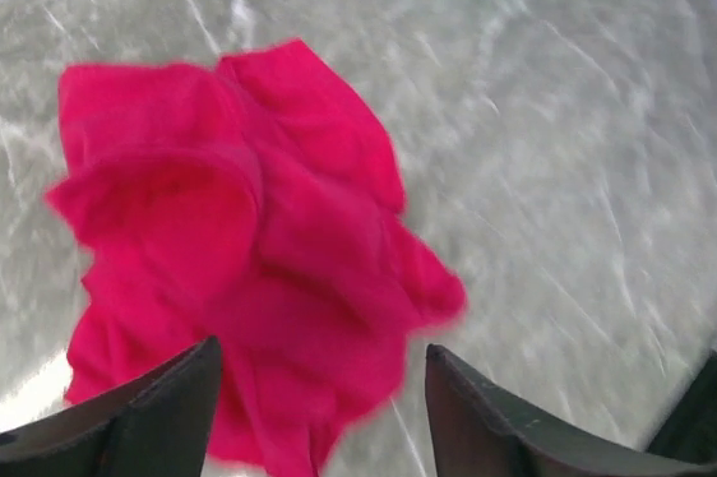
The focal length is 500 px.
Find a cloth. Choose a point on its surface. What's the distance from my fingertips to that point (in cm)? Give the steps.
Where the fingertips would meet: pixel (321, 354), depth ≈ 14.9 cm
Cloth: pixel (231, 193), depth ≈ 20.9 cm
Ahead = object depth - fingertip depth = 20.9 - 14.9 = 6.0 cm
Right of the fingertips ≈ -4.0 cm
Down from the fingertips ≈ -6.0 cm
Straight-line distance = sqrt(ahead^2 + right^2 + down^2) = sqrt(6.0^2 + (-4.0)^2 + (-6.0)^2) = 9.4 cm
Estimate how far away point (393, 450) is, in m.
0.33
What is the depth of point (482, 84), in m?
0.37
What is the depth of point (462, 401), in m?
0.10
